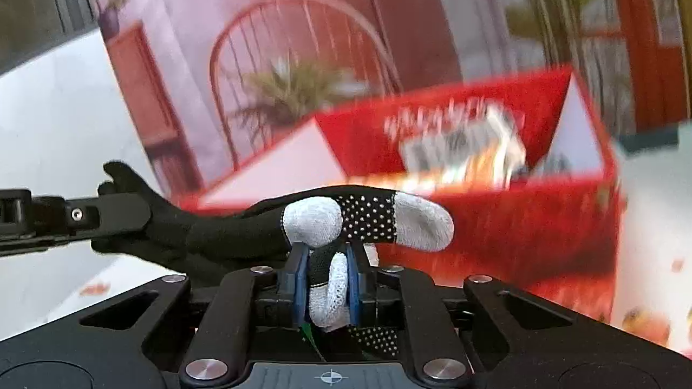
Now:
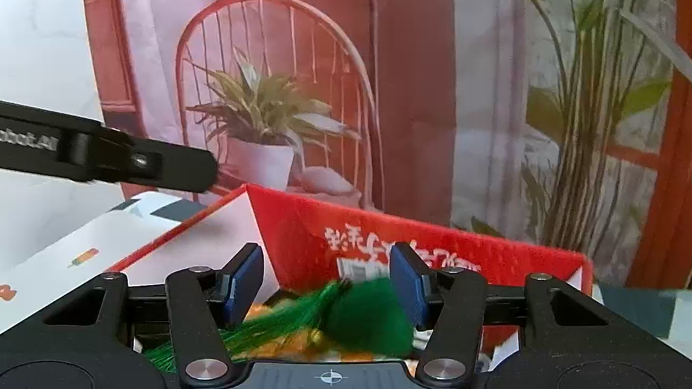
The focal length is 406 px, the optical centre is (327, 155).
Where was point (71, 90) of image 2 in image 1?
[108, 135]
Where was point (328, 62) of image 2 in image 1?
[344, 37]
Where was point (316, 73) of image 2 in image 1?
[336, 49]
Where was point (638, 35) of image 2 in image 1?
out of view
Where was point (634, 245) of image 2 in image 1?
[631, 106]
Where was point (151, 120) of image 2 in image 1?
[196, 139]
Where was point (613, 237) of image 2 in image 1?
[612, 106]
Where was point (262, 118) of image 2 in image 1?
[298, 101]
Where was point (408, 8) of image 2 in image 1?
out of view
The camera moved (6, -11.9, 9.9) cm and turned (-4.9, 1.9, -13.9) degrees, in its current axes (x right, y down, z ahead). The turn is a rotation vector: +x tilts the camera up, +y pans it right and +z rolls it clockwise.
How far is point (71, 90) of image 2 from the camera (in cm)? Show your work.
In image 1: (108, 135)
Lens distortion: too large to triangulate
Depth by eye ≈ 98.7 cm
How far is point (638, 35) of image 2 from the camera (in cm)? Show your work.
In image 1: out of view, so can't triangulate
Depth by eye ≈ 34.0 cm
